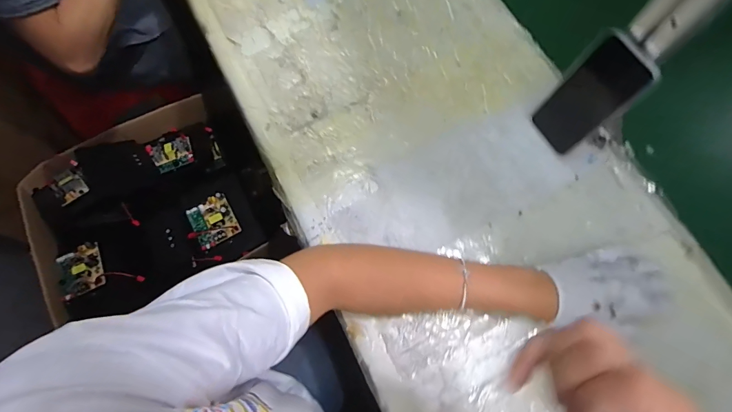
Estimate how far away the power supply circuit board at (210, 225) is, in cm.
86.4
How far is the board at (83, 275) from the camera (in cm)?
83.7
